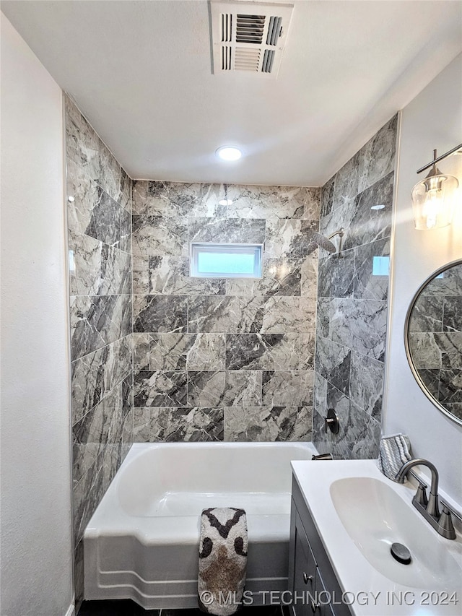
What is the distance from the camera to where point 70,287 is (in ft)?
4.23

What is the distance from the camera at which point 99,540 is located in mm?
1485

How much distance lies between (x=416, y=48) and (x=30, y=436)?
203cm

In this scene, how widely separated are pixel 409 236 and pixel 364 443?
1139mm

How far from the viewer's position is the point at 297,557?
1.25 meters

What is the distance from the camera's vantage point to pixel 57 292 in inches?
47.3

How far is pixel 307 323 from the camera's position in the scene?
91.2 inches

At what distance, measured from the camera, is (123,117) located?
4.56 feet

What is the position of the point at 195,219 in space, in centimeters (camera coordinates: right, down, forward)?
(-29, -73, 222)

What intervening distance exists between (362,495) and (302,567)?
40 cm

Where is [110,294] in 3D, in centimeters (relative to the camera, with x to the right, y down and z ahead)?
(-79, -9, 177)

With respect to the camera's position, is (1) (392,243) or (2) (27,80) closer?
(2) (27,80)

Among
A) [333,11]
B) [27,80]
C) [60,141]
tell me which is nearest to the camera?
[333,11]

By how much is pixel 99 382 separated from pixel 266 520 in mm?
1280

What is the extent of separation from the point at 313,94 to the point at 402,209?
2.19ft

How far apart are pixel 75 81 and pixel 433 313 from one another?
5.90 ft

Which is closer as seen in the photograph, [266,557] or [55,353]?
[55,353]

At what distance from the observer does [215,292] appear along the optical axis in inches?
88.8

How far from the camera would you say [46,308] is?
1.13 metres

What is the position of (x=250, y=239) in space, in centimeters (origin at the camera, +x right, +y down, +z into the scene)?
(17, -58, 226)

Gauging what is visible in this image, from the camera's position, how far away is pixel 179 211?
2207 mm

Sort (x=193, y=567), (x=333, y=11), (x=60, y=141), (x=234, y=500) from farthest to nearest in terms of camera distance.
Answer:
(x=234, y=500) → (x=193, y=567) → (x=60, y=141) → (x=333, y=11)

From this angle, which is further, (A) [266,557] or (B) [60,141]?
(A) [266,557]
